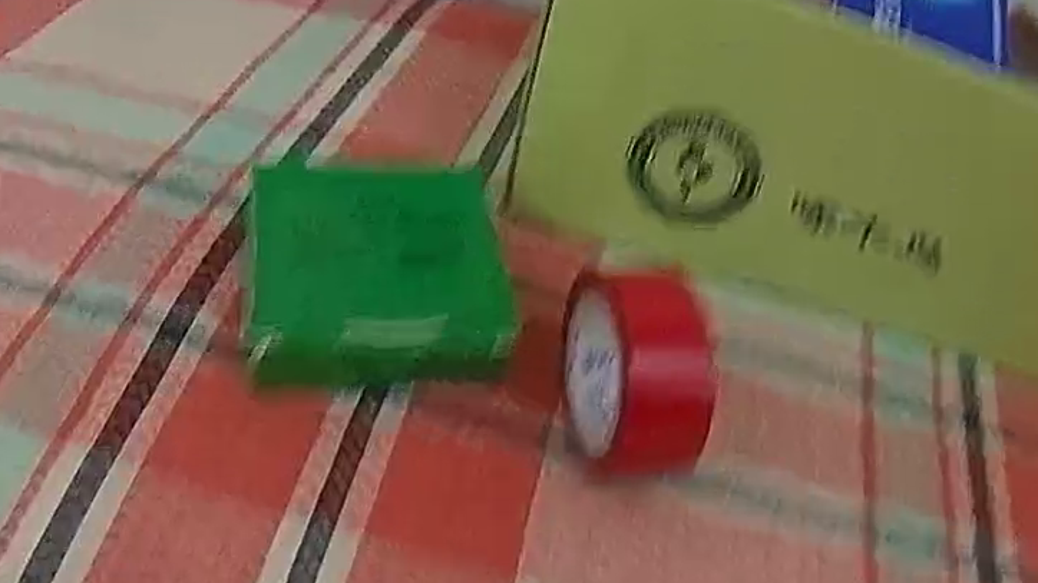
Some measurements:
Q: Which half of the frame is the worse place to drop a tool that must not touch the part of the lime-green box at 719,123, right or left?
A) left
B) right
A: B
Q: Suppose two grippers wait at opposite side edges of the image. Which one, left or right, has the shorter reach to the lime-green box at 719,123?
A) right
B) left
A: A
